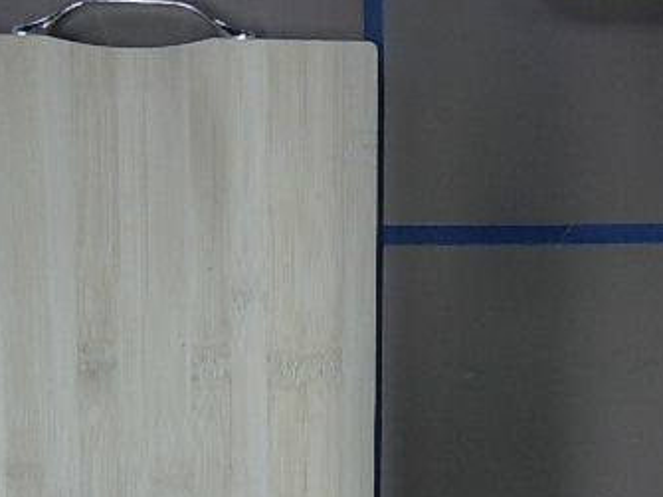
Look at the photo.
What's the distance from my viewpoint to the spot at pixel <422, 99> in cm? Its depth is about 46.9 centimetres.
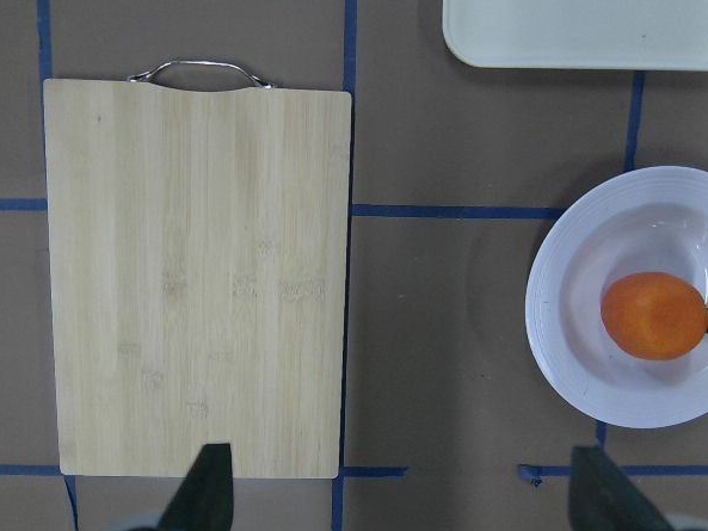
What's the distance from my viewpoint to the spot at pixel <493, 364> in cm? Its depth is about 49.7 centimetres.
